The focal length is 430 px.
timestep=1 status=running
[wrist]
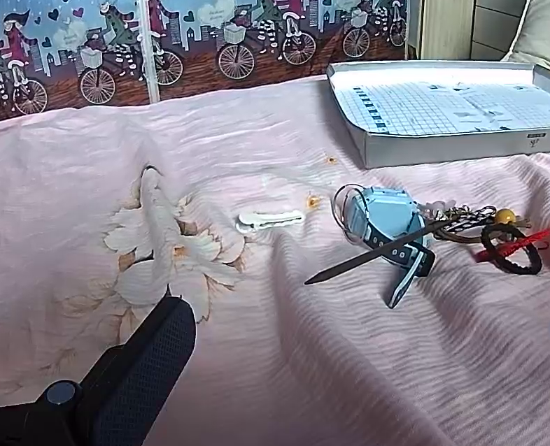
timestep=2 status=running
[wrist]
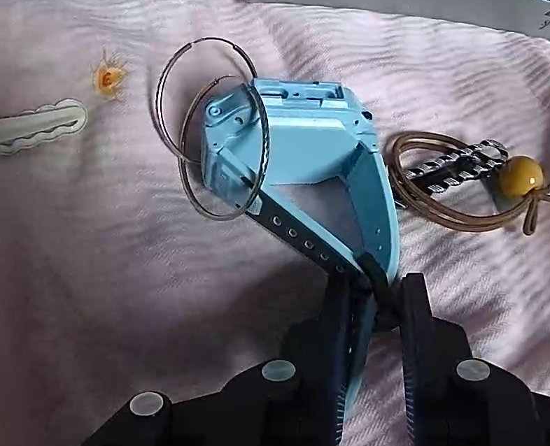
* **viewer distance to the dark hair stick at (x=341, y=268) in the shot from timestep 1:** 29.7 centimetres
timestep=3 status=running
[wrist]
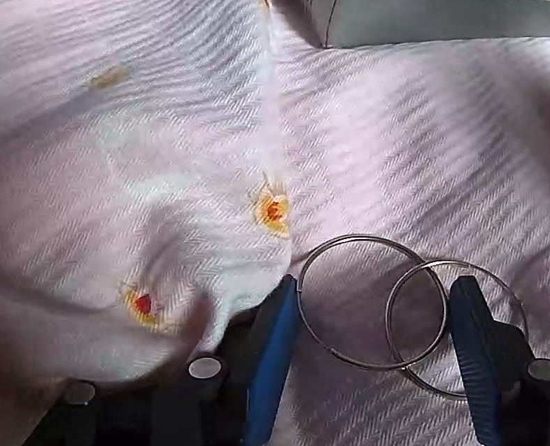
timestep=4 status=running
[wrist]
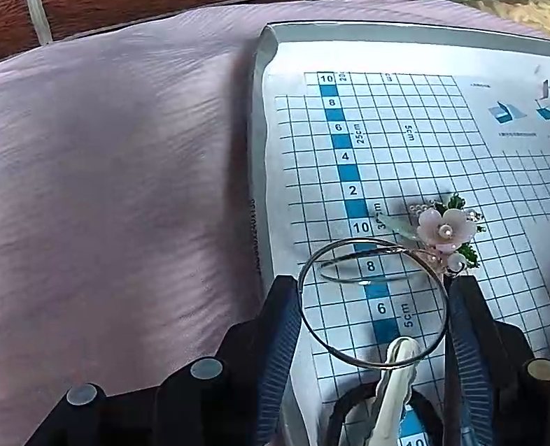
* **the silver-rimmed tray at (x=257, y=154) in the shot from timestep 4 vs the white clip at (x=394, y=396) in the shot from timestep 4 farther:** The silver-rimmed tray
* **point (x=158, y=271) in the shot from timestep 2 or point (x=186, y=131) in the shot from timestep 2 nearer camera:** Point (x=158, y=271) in the shot from timestep 2
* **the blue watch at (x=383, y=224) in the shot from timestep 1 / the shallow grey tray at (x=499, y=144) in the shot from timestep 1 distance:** 16.4 centimetres
